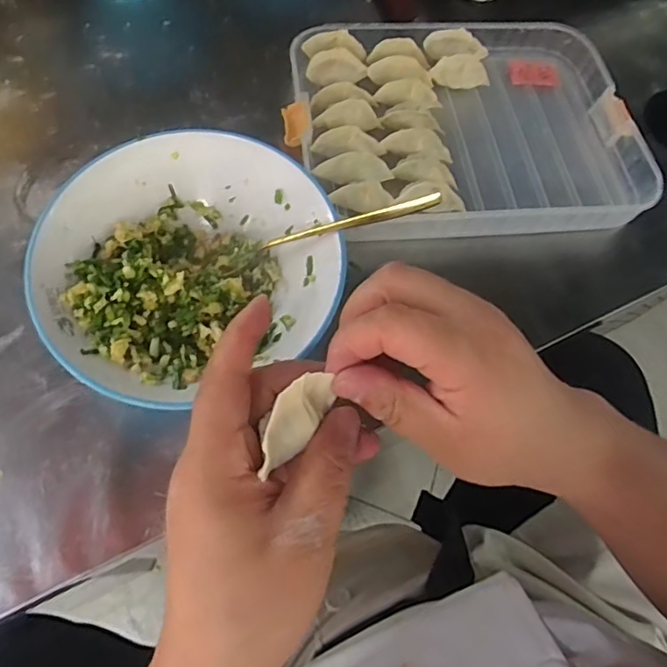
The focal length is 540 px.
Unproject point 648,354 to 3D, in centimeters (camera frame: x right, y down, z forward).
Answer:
(81.3, 3.6, 147.1)

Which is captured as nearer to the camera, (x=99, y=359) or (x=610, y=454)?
(x=610, y=454)

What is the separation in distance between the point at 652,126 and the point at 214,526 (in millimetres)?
639

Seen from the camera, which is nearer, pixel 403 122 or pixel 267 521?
pixel 267 521

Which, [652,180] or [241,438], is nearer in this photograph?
[241,438]

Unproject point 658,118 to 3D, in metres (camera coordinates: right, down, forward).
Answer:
(0.364, -0.245, 0.589)

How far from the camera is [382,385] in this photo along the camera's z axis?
0.255 meters

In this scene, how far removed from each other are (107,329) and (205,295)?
0.065m

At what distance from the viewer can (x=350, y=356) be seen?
0.254 meters

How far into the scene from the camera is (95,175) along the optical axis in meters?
0.356

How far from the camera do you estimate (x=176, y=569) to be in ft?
0.774

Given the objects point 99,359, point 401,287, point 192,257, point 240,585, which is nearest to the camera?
point 240,585

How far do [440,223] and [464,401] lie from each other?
24.4 centimetres

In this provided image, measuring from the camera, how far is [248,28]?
52.5 centimetres

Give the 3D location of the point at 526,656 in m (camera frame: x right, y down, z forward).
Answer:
(0.101, 0.165, 0.325)

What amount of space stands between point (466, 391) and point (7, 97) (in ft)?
1.568

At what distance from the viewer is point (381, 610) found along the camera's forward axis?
0.429m

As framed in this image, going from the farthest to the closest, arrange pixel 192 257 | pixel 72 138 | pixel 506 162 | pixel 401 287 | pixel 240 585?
pixel 506 162 > pixel 72 138 > pixel 192 257 > pixel 401 287 > pixel 240 585

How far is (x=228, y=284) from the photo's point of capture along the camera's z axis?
14.52 inches

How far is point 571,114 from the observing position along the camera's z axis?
1.742 ft

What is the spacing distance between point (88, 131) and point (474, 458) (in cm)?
40.6

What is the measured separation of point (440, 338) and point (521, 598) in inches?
6.93

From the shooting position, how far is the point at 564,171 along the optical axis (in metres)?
0.498
